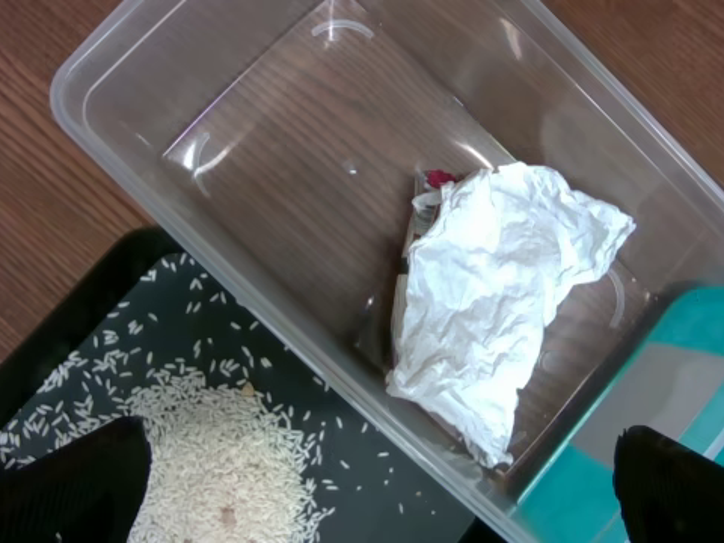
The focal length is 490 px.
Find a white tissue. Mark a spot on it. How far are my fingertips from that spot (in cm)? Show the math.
Where the fingertips would meet: at (379, 446), depth ≈ 9.5 cm
White tissue: at (522, 240), depth ≈ 27.5 cm
Ahead = object depth − fingertip depth = 27.5 − 9.5 = 18.0 cm
Right of the fingertips ≈ 7.9 cm
Down from the fingertips ≈ -5.2 cm
Total distance = √(ahead² + right² + down²) = √(18.0² + 7.9² + (-5.2)²) = 20.3 cm
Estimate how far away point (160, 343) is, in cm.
28.2
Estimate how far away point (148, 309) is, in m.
0.282
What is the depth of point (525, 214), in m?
0.286
